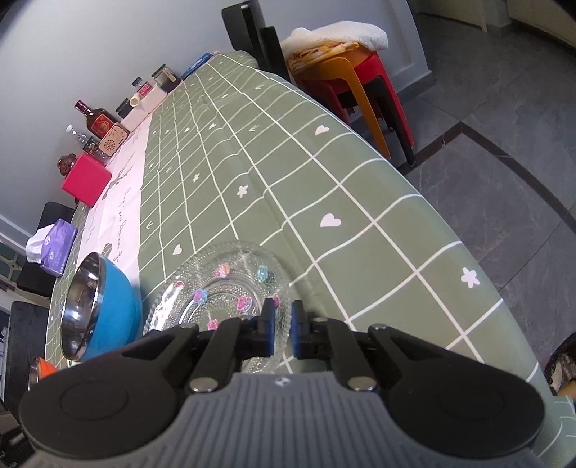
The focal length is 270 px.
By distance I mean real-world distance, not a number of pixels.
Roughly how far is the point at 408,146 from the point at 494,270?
57.5cm

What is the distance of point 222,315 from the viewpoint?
0.182 m

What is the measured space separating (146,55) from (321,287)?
99.1 centimetres

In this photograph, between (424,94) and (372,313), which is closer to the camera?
(372,313)

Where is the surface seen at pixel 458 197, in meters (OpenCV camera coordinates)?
(0.655, -0.172, 0.849)

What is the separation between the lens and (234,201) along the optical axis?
264 millimetres

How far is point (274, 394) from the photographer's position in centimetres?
5.3

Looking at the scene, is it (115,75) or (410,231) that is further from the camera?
(115,75)

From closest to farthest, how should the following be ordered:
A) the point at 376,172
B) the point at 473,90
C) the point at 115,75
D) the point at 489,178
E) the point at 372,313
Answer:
the point at 372,313 < the point at 376,172 < the point at 115,75 < the point at 489,178 < the point at 473,90

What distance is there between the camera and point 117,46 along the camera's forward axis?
611mm

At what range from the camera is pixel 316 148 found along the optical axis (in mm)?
238

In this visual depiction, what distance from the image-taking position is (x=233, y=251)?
0.203m

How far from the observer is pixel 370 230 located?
174 millimetres

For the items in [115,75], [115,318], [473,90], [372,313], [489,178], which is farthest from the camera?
[473,90]

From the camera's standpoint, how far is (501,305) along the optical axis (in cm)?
11.1

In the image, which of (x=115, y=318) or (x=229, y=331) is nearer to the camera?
(x=229, y=331)

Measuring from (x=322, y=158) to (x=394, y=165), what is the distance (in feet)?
3.197

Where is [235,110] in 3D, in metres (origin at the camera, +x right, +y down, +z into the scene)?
(-0.072, -0.200, 0.369)

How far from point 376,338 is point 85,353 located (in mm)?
258

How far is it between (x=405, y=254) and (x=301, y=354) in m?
0.096

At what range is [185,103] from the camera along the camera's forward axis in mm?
566

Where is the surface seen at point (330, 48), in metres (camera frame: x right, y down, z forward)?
(0.138, -0.564, 0.626)

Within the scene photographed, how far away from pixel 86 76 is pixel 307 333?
3.569 feet
